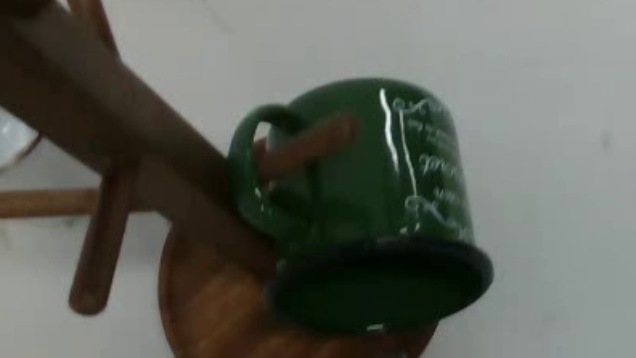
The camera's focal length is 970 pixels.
Q: Looking at a transparency of this image from its reverse side, is the wooden mug tree seen at (39, 58) to the left or right?
A: right
Q: Should the camera pan left to bring the wooden mug tree seen at (39, 58) to the centre of the shot?
A: yes
